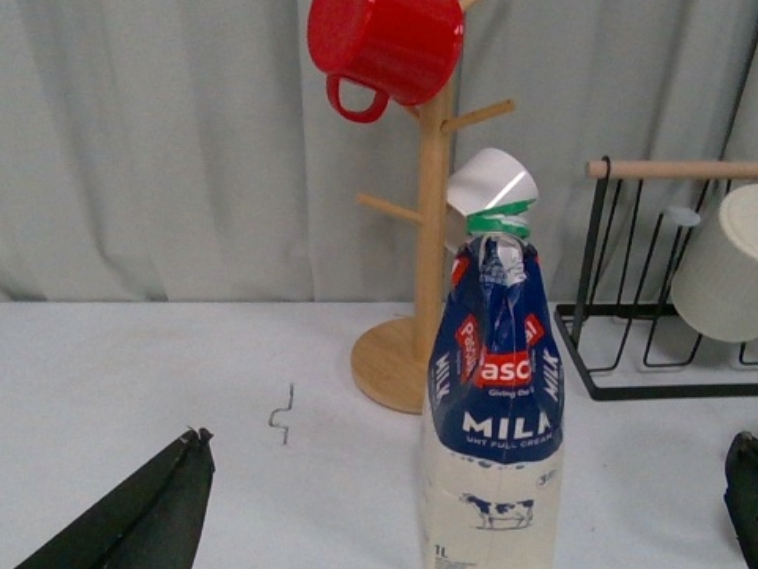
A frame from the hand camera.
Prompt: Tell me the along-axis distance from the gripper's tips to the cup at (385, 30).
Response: 0.296 m.

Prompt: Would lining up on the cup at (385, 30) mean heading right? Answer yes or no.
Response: No.

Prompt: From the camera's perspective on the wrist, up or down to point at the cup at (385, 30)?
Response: Up.

